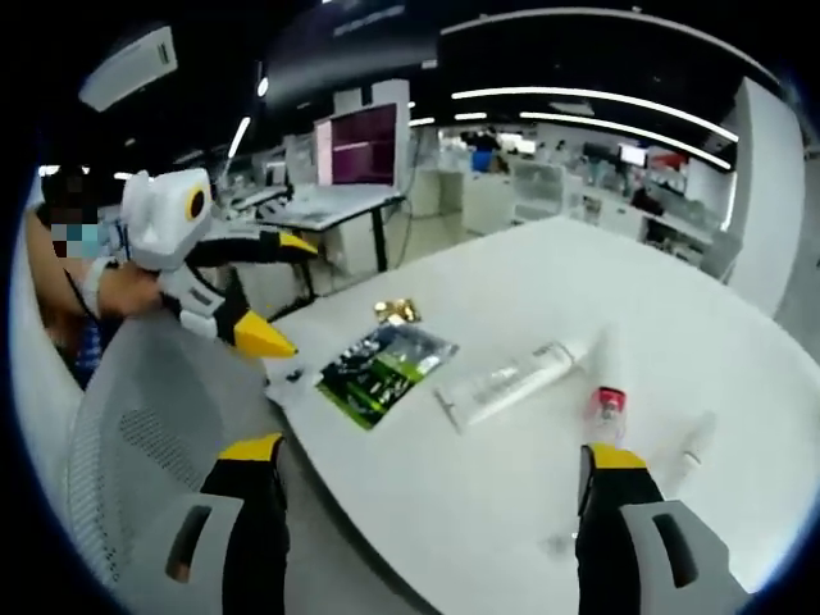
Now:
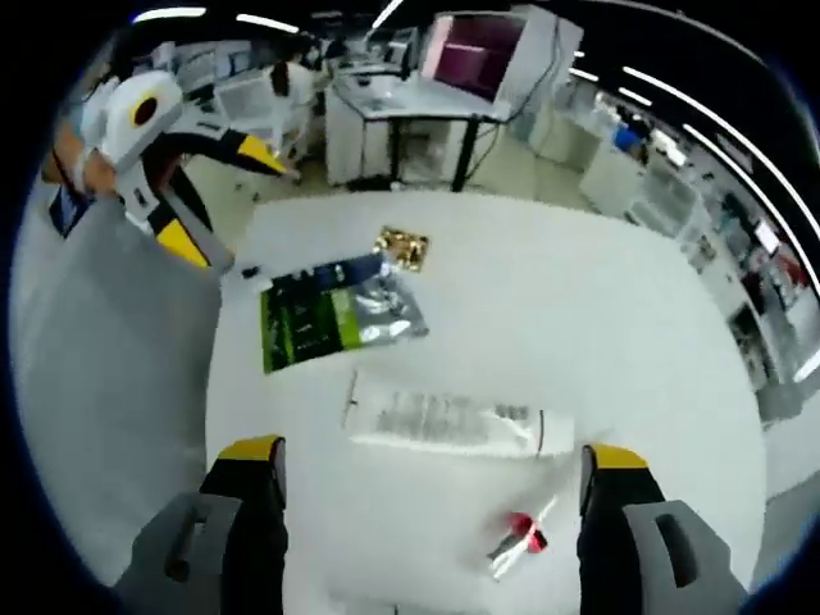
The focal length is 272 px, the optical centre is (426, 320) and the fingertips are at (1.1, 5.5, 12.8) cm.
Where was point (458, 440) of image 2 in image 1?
[528, 379]
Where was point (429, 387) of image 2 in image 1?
[486, 372]
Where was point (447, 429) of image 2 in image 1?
[518, 377]
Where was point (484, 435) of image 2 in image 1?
[539, 368]
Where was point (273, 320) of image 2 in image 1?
[346, 396]
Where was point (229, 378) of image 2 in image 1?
[336, 453]
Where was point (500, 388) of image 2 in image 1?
[526, 345]
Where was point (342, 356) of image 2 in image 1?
[417, 388]
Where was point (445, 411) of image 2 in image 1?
[508, 371]
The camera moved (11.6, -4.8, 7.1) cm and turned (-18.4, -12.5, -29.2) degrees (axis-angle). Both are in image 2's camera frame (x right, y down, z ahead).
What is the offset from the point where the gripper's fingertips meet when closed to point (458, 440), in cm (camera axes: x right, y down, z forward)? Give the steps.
Match in image 1: (528, 379)
Lens distortion: small
Corrected for the turn = (528, 379) rotated by (18.4, 12.5, 29.2) degrees = (570, 355)
Disparity in x = 570 - 458 = 112 px
Pixels from centre = 570 - 426 = 144 px
Depth = (focal length * move right - pixels from centre * move ahead) / disparity = (272 * 11.6 - 144 * 7.1) / 112 = (3155.2 - 1022.4) / 112 = 2132.8 / 112 = 19.0 cm
Right of the camera ≈ 2.4 cm
Down from the camera ≈ 9.1 cm
From the fingertips = (right, down, depth) - fingertips = (2.4, 9.1, 19.0) - (1.1, 5.5, 12.8) = (1.3, 3.6, 6.2) cm
If I closed now, would that point be between the fingertips? no
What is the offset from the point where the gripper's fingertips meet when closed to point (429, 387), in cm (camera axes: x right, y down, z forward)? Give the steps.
Match in image 1: (486, 372)
Lens distortion: small
Corrected for the turn = (486, 372) rotated by (18.4, 12.5, 29.2) degrees = (535, 327)
Disparity in x = 535 - 429 = 106 px
Pixels from centre = 535 - 426 = 109 px
Depth = (focal length * move right - pixels from centre * move ahead) / disparity = (272 * 11.6 - 109 * 7.1) / 106 = (3155.2 - 773.9) / 106 = 2381.3 / 106 = 22.5 cm
Right of the camera ≈ 0.3 cm
Down from the camera ≈ 5.7 cm
From the fingertips = (right, down, depth) - fingertips = (0.3, 5.7, 22.5) - (1.1, 5.5, 12.8) = (-0.8, 0.2, 9.7) cm
If I closed now, would that point be between the fingertips? no
